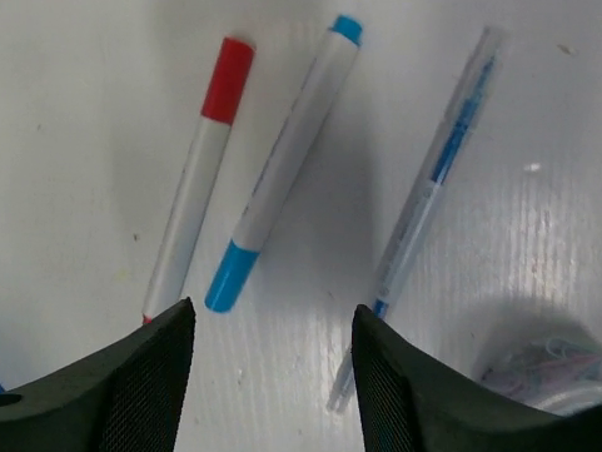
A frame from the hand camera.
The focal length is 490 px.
Compute the depth of the blue pen at 283,167 in camera coordinates. Report lengths in inches.
7.6 inches
I want to know how far the table at 41,104 is from point 448,9. Report lengths in inches.
6.6 inches
camera to the table at 41,104 distance pls
Report lengths in inches.
8.3 inches
I'm trying to figure out if point 145,118 or point 565,49 is closer to the camera. Which?
point 565,49
Point 448,9 is how far from the camera in inches?
6.9 inches
